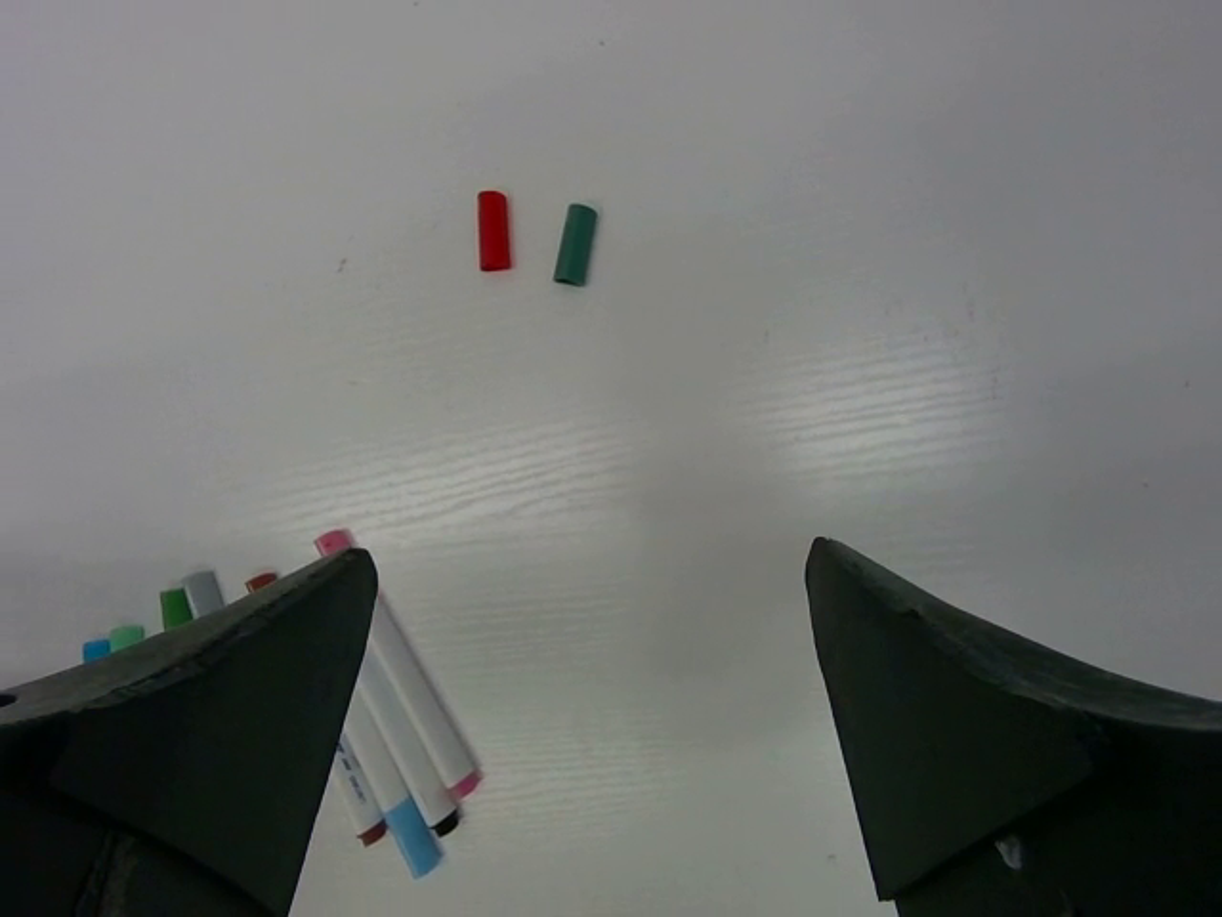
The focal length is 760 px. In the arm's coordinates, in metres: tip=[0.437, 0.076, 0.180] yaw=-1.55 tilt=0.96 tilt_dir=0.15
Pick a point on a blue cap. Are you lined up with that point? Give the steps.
Blue cap: at (417, 841)
Where the gripper would land if lowered vertically: (671, 539)
Offset right in the picture ≈ -0.107 m
Offset up in the picture ≈ -0.124 m
Picture right, in the arm's axes = (cos(yaw), sin(yaw)) = (cos(-1.55), sin(-1.55)) = (0.021, -1.000)
Picture up, in the arm's axes = (-sin(yaw), cos(yaw)) = (1.000, 0.021)
Move = offset right × picture right + offset up × picture up = -0.107 × (0.021, -1.000) + (-0.124) × (1.000, 0.021) = (-0.126, 0.104) m
Goal = tip + move = (0.437, 0.076) + (-0.126, 0.104) = (0.311, 0.180) m
Length of the move = √((-0.126)² + 0.104²) = 0.163 m
Lined up (within 0.02 m)? 0.163 ≥ 0.02, so no
